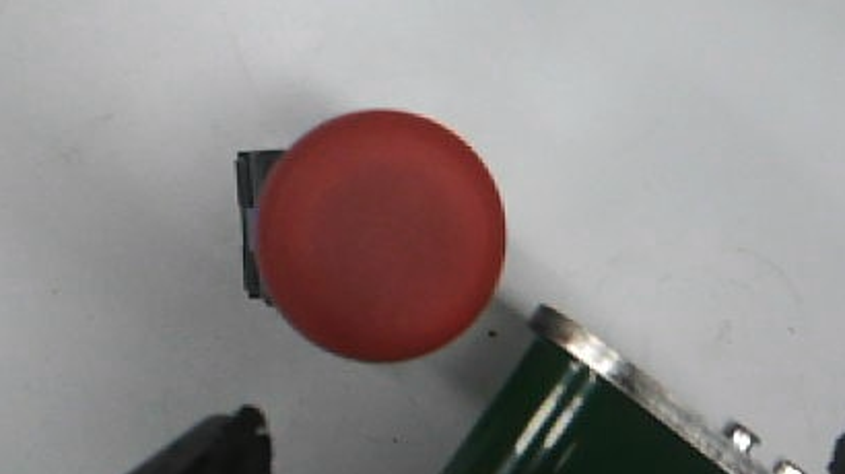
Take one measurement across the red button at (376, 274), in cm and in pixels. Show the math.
Actual size: about 3.9 cm
Edge pixels: (365, 110), (382, 363)
Size in pixels = sqrt((382 - 365)^2 + (363 - 110)^2) = 254 px
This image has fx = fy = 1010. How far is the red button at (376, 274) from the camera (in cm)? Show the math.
Distance = focal length * actual size / size in pixels = 1010 * 3.9 / 254 = 15.5 cm
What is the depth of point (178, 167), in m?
0.214
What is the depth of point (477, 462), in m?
0.174
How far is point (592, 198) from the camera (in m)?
0.246
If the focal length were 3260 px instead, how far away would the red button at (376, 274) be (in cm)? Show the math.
Distance = focal length * actual size / size in pixels = 3260 * 3.9 / 254 = 50.1 cm
